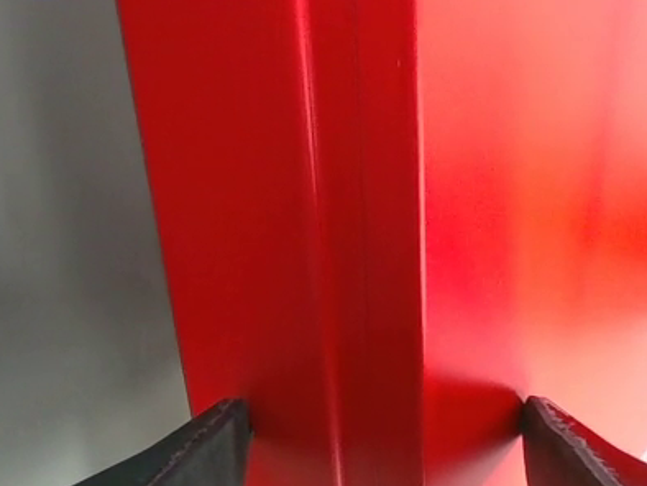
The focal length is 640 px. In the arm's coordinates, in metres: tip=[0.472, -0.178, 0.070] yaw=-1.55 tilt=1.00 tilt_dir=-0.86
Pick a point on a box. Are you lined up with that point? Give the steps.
Box: at (536, 183)
Spot straight below the gripper: (383, 413)
Offset right in the picture ≈ 0.014 m
Offset up in the picture ≈ 0.053 m
Picture right, in the arm's axes = (cos(yaw), sin(yaw)) = (cos(-1.55), sin(-1.55)) = (0.021, -1.000)
Picture up, in the arm's axes = (-sin(yaw), cos(yaw)) = (1.000, 0.021)
Move = offset right × picture right + offset up × picture up = 0.014 × (0.021, -1.000) + 0.053 × (1.000, 0.021) = (0.053, -0.013) m
Goal = tip + move = (0.472, -0.178) + (0.053, -0.013) = (0.525, -0.191) m
Length of the move = √(0.053² + (-0.013)²) = 0.055 m
Lined up (within 0.02 m)? 0.055 ≥ 0.02, so no
